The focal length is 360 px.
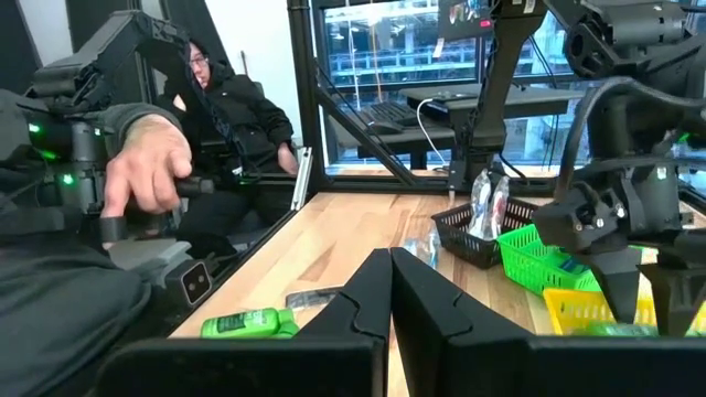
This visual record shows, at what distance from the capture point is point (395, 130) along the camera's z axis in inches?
44.20

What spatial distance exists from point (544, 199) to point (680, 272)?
0.50 metres

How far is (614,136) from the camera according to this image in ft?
0.92

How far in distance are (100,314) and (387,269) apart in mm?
713

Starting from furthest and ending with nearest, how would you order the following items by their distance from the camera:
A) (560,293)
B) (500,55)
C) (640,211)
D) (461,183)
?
(461,183)
(500,55)
(560,293)
(640,211)

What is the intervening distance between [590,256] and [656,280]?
0.05 metres

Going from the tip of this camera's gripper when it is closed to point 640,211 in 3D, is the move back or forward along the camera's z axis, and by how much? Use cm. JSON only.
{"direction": "forward", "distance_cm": 15.6}

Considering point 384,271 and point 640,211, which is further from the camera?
point 640,211

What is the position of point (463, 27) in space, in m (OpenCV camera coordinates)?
(0.365, -0.606, 1.256)

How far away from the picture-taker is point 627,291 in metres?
0.32

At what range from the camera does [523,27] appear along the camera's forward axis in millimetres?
517

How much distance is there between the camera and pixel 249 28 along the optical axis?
3379mm

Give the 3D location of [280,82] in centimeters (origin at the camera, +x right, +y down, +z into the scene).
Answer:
(-77.6, -113.6, 347.9)

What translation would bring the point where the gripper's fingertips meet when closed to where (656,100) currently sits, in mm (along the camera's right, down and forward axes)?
(193, -86, 134)

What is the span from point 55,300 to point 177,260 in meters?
0.36

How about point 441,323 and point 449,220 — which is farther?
point 449,220

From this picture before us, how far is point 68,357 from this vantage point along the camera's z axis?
544mm

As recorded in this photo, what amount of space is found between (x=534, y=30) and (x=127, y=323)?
2.781 ft

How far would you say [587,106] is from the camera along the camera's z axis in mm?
257

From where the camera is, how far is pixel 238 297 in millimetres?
485

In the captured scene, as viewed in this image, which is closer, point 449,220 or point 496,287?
point 496,287

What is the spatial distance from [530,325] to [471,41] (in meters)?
1.17

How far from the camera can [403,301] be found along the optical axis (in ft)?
0.27

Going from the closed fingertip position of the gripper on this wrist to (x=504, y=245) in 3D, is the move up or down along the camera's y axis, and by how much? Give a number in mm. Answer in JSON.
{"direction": "down", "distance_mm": 42}

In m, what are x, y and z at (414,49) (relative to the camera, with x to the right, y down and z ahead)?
(0.508, -1.413, 3.366)

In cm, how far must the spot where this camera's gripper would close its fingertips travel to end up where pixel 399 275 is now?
2.4

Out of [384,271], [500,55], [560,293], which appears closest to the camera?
[384,271]
